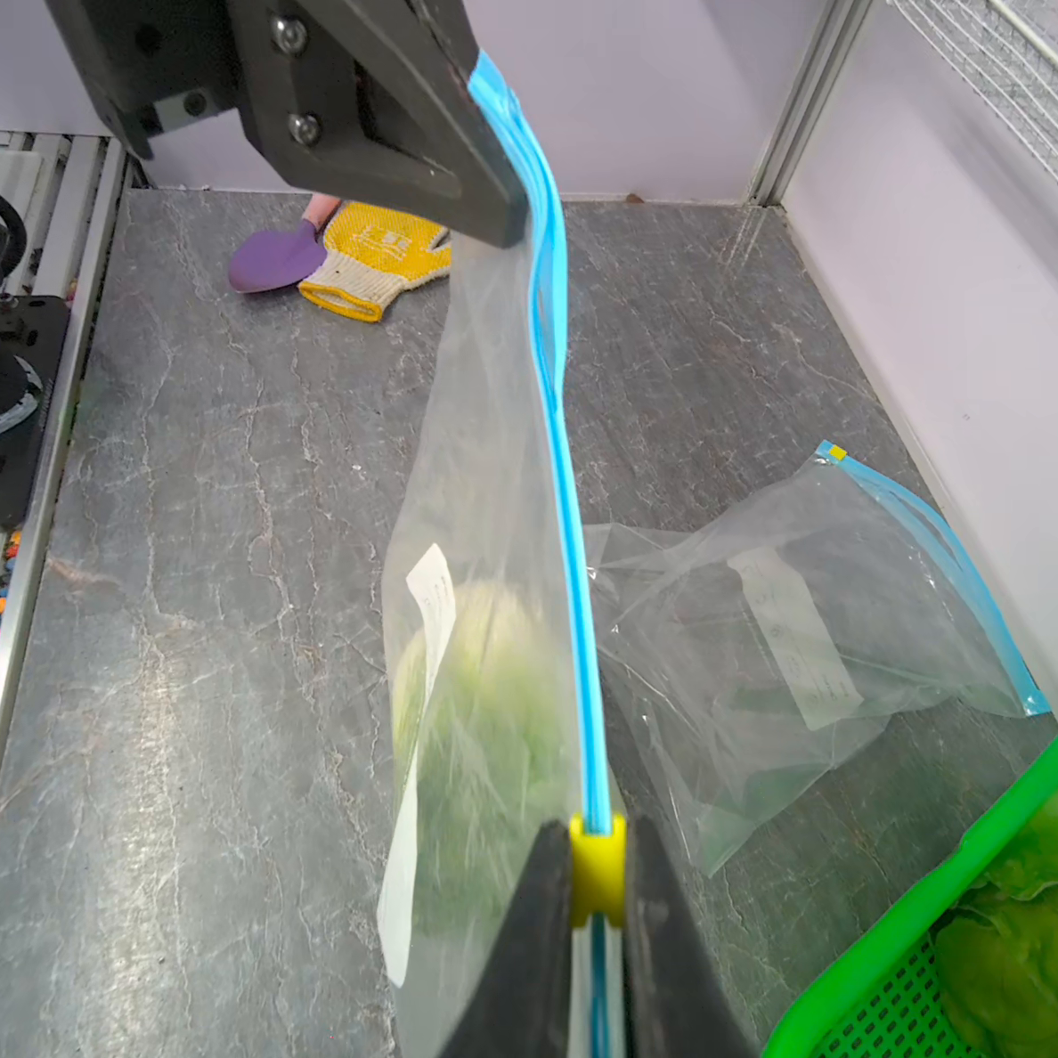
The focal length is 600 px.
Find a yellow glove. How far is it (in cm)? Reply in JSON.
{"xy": [375, 256], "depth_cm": 56.8}
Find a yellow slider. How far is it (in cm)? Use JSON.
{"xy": [596, 866], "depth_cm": 8.4}
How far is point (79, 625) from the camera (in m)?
0.374
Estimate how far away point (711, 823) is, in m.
0.387
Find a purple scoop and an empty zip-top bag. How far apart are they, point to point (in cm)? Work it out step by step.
Purple scoop: at (274, 258), depth ≈ 54.0 cm
Empty zip-top bag: at (793, 628), depth ≈ 46.9 cm
Gap in the image plane ≈ 53.5 cm
Depth gap = 54.0 − 46.9 = 7.1 cm
Total distance = √(gap in the image plane² + depth gap²) = √(53.5² + 7.1²) = 54.0 cm
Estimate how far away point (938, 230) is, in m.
0.576
